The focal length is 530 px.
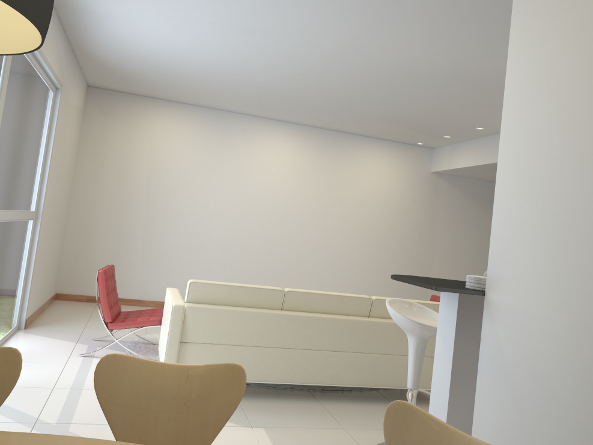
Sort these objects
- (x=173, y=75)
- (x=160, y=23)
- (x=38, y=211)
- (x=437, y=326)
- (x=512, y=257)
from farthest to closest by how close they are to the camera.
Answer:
1. (x=173, y=75)
2. (x=38, y=211)
3. (x=160, y=23)
4. (x=437, y=326)
5. (x=512, y=257)

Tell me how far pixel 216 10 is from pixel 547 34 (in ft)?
9.68

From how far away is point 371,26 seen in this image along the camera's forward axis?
14.5ft

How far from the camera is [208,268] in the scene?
8426 mm

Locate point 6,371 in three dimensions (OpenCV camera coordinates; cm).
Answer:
(-94, 48, 176)

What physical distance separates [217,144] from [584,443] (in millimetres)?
7154

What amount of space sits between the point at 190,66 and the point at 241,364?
3.64 metres

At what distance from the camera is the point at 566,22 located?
2274 mm

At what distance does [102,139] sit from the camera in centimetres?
795

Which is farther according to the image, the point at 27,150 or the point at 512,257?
the point at 27,150

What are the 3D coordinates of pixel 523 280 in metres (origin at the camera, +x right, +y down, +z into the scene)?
(1.00, 0.26, 2.37)

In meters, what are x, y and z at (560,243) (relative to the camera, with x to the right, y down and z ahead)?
(1.08, 0.09, 2.18)

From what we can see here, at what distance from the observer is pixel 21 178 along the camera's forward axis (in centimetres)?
492

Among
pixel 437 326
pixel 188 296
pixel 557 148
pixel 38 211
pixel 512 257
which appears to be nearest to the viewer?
pixel 557 148

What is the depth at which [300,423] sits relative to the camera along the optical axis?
4002 mm

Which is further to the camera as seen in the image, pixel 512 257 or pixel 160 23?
pixel 160 23

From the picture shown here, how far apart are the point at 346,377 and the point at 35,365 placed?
8.71 feet

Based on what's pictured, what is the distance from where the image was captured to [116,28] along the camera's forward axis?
5.24 m

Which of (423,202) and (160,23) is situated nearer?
(160,23)

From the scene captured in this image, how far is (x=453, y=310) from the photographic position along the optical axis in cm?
312

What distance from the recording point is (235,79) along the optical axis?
6.58 meters

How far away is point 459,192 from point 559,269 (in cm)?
775

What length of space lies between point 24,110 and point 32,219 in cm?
147
